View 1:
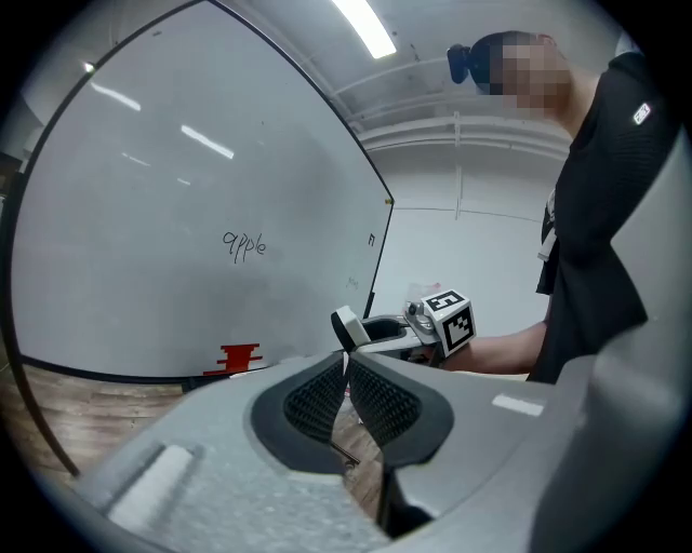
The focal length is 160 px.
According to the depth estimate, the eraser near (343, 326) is 220 mm from the camera.
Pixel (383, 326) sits 289 mm from the camera.
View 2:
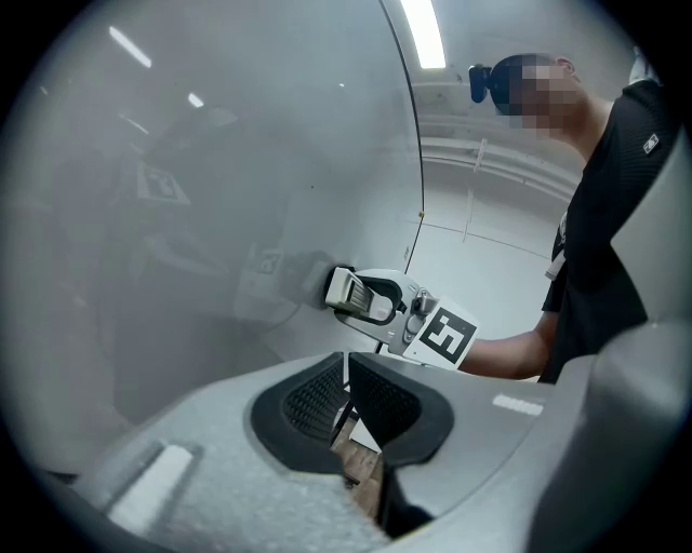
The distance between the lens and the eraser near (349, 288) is 233 mm.
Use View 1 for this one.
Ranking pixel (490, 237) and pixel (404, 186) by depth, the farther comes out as pixel (404, 186).
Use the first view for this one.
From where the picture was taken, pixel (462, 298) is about 213 mm away.
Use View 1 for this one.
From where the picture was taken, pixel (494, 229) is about 1229 mm away.
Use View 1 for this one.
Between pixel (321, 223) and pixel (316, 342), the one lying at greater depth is pixel (316, 342).
